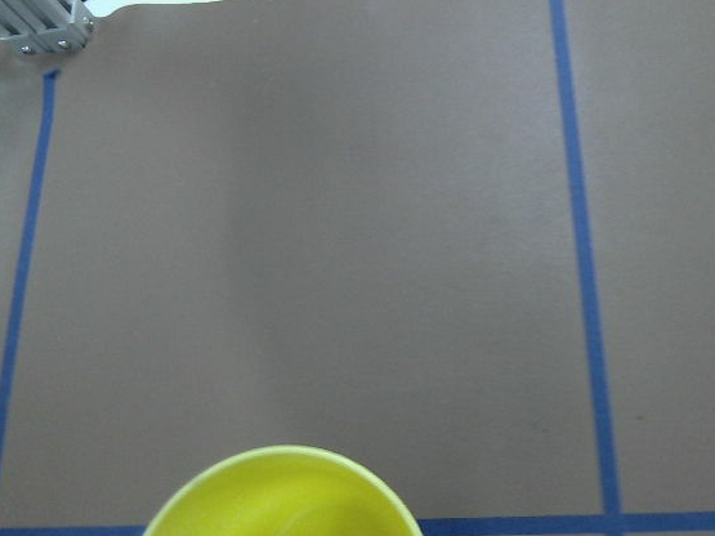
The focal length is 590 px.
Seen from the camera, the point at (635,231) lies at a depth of 0.377 m.
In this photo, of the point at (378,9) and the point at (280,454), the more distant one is the point at (378,9).
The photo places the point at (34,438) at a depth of 0.405 m.
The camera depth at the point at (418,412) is 0.367 m.
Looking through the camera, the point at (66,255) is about 0.444 m away.
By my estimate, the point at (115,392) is 0.405 m from the camera.
